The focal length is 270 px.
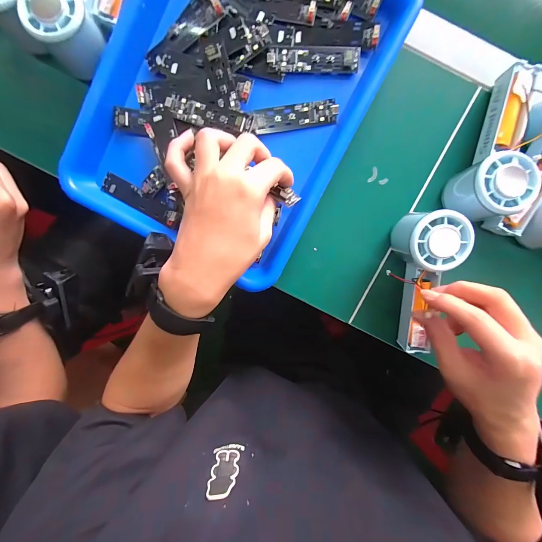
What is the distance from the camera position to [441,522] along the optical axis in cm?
21.2

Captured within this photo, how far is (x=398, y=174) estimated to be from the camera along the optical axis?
0.304 meters

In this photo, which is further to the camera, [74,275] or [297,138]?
[74,275]

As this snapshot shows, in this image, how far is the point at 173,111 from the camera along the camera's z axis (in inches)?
10.66

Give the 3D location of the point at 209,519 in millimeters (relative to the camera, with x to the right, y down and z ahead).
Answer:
(-41, 165, 177)

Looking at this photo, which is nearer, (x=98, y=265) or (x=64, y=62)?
(x=64, y=62)

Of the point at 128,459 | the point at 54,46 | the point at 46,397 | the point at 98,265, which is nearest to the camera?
the point at 128,459

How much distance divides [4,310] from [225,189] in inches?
10.75

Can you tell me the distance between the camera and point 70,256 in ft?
1.358

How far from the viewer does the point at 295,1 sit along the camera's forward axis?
0.869 feet

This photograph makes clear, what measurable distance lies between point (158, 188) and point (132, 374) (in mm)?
198

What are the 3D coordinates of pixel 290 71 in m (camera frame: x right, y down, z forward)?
(0.020, -0.206, 0.276)

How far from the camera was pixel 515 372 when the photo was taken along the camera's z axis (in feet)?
0.646

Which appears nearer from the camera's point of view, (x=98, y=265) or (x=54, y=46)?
(x=54, y=46)

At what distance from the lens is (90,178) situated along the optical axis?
29.4 cm

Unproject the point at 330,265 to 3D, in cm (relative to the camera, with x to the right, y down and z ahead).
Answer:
(7.1, -0.7, 32.0)

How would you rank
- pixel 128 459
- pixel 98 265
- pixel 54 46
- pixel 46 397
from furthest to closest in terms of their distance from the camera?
1. pixel 98 265
2. pixel 46 397
3. pixel 54 46
4. pixel 128 459

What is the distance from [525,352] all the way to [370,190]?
0.203 metres

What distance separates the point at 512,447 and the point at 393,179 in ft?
0.907

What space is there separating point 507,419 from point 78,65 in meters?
0.528

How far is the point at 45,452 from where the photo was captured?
25.7 cm

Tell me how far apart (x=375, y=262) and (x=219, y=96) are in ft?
0.801

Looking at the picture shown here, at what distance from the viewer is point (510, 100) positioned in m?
0.261
